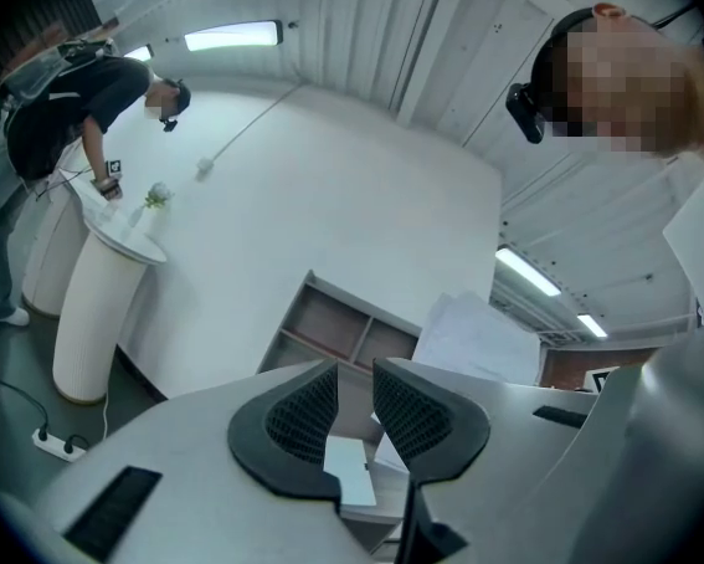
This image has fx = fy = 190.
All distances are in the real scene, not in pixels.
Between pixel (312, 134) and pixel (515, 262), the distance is 230.6cm.
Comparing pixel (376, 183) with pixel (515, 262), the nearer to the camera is pixel (376, 183).
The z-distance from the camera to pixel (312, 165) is 102.7cm.
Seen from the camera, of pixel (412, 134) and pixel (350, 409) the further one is pixel (412, 134).
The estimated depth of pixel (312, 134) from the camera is 108.0cm.
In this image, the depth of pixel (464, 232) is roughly 108.1cm.
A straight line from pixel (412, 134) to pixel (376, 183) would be 67.4cm long.
